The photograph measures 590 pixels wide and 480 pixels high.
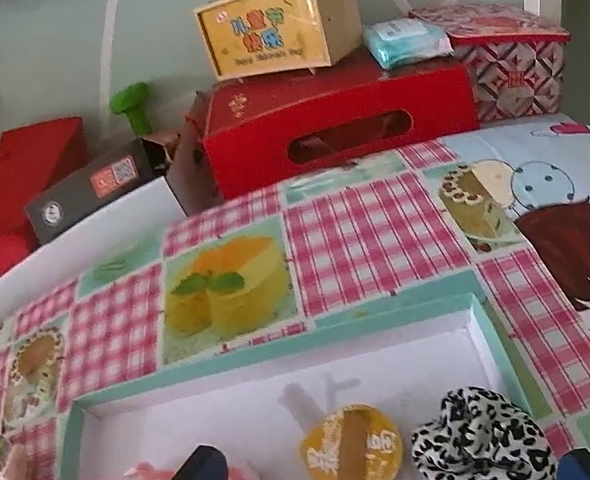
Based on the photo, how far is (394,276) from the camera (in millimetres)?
268

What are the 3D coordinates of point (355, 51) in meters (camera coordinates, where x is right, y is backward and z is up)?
(0.074, -0.550, 0.290)

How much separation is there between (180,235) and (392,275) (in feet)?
0.726

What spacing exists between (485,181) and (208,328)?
0.258m

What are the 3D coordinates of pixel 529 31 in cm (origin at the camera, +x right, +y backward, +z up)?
(30.0, -44.1, 32.3)

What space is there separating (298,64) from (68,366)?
44.7 centimetres

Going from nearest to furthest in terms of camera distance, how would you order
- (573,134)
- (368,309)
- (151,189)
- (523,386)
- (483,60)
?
(523,386) → (368,309) → (573,134) → (151,189) → (483,60)

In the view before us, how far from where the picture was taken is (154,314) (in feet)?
1.057

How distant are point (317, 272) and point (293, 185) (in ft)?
0.399

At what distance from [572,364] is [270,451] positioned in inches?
7.31

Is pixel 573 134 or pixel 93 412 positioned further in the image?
pixel 573 134

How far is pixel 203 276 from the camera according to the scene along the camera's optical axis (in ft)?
1.090

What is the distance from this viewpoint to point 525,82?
1.619 ft

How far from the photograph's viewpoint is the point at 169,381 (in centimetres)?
24.1

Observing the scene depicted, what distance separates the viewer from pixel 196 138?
0.558 metres

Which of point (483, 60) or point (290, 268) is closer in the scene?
point (290, 268)

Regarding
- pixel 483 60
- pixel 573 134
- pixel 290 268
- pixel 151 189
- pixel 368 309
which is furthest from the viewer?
pixel 483 60

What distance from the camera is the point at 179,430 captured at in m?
0.232

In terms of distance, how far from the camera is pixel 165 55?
621 millimetres

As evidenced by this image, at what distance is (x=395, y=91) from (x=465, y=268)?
27.9 centimetres

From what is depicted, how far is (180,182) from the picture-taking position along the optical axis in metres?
0.466

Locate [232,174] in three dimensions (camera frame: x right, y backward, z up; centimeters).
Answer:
(-7.6, -46.9, 7.9)

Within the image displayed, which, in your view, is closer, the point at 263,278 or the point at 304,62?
the point at 263,278
